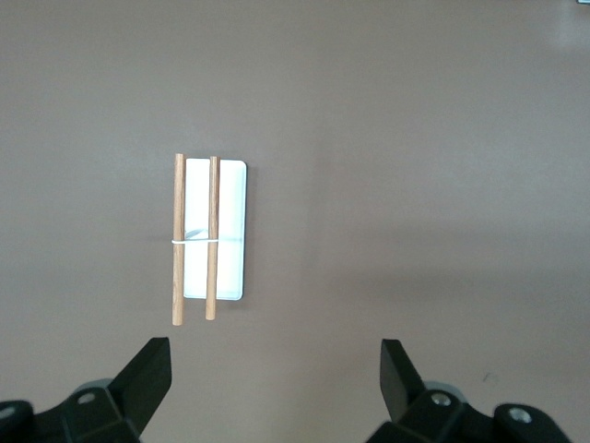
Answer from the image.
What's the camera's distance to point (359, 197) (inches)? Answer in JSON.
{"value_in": 24.4}

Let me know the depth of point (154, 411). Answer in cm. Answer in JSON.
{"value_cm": 13.2}

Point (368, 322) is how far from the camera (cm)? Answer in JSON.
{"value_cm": 63.8}

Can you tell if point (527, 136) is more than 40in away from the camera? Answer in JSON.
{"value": false}

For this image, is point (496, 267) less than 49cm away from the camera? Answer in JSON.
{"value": false}

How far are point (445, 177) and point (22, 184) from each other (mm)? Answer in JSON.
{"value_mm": 738}

